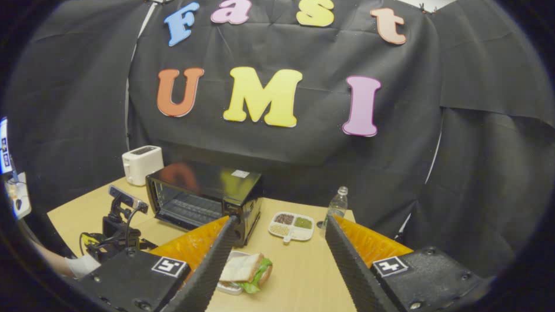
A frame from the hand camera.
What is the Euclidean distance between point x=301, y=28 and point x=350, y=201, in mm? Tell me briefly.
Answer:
Straight-line distance, point x=301, y=28 to point x=350, y=201: 984 mm.
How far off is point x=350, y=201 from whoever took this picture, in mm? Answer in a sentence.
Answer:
The distance from the camera to point x=350, y=201 is 857 mm.
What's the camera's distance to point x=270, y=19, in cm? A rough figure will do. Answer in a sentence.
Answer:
The z-distance from the camera to point x=270, y=19 is 70 cm.
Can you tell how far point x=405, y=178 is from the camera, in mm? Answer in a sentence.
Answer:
The camera sees point x=405, y=178 at a depth of 775 mm.
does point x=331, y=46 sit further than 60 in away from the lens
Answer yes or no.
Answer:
no
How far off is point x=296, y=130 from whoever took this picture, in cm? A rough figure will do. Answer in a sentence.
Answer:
Along the camera's viewing axis, point x=296, y=130 is 81 cm out.
